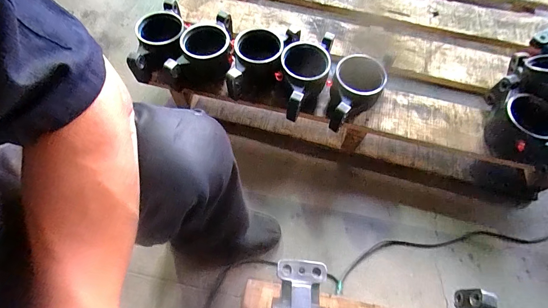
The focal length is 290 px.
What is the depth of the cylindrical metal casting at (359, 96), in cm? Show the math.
Opposite edges: (363, 54), (336, 132)
Physical size ≈ 19.8 cm
Size in pixels = sqrt((363 - 336)^2 + (132 - 54)^2) = 83 px
Distance from the camera = focal length * physical size / size in pixels = 290 * 19.8 / 83 = 69.2 cm
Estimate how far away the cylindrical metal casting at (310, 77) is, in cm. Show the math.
Opposite edges: (303, 41), (295, 121)
Physical size ≈ 20.0 cm
Size in pixels = sqrt((303 - 295)^2 + (121 - 41)^2) = 80 px
Distance from the camera = focal length * physical size / size in pixels = 290 * 20.0 / 80 = 72.5 cm
